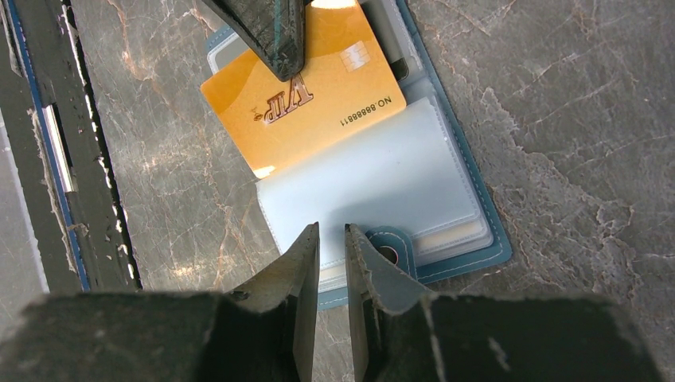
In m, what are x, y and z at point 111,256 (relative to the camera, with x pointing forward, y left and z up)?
(0.258, 0.170, -0.049)

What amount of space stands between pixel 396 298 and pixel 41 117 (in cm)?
33.0

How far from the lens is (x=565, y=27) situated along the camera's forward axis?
0.404 ft

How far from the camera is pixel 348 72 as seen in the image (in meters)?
0.140

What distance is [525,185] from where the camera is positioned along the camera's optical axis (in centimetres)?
13.5

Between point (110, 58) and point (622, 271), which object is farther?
point (110, 58)

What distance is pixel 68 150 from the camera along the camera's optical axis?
0.870 feet

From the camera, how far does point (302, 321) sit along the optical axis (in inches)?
2.94

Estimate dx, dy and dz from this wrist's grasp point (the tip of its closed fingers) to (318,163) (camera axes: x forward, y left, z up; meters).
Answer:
(0.007, 0.006, 0.030)

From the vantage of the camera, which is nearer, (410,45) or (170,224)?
(410,45)

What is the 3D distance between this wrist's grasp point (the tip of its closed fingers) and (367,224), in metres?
0.016

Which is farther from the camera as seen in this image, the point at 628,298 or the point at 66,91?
the point at 66,91

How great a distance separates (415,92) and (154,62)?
0.169 meters

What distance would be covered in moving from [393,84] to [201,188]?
134 millimetres

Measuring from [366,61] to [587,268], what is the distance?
0.381 feet

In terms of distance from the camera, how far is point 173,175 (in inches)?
8.62

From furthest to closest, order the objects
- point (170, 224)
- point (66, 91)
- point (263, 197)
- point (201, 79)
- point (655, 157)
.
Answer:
1. point (66, 91)
2. point (170, 224)
3. point (201, 79)
4. point (263, 197)
5. point (655, 157)

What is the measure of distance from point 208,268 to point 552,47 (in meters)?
0.210

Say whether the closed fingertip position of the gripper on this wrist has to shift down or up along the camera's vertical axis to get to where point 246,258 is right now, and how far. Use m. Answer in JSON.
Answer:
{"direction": "down", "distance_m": 0.022}

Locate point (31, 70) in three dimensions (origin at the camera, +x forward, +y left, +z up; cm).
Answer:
(27.1, 24.2, 9.7)

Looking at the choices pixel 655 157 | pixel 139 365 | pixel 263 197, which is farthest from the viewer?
pixel 263 197

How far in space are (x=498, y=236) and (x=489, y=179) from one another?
0.077 ft

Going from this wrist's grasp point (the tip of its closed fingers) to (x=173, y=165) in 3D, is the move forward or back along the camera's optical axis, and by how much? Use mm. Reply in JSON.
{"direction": "forward", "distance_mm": 69}

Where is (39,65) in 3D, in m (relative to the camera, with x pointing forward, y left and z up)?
(0.267, 0.232, 0.099)

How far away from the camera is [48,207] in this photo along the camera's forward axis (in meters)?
0.282

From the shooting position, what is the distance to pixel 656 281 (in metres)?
0.121

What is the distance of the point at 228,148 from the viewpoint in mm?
197
